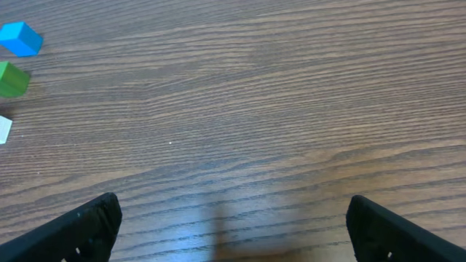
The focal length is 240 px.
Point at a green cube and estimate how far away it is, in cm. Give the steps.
Pixel: (13, 77)
Edges: (14, 66), (14, 96)
Size in pixels = 96 - 66 = 30 px
Physical size ~ 3.2 cm
Depth = focal length * physical size / size in pixels = 240 * 3.2 / 30 = 25.6 cm
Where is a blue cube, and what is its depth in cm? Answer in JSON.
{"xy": [20, 39], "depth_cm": 27.2}
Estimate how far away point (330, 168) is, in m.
0.187
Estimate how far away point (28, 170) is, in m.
0.222
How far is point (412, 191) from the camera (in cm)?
17.2
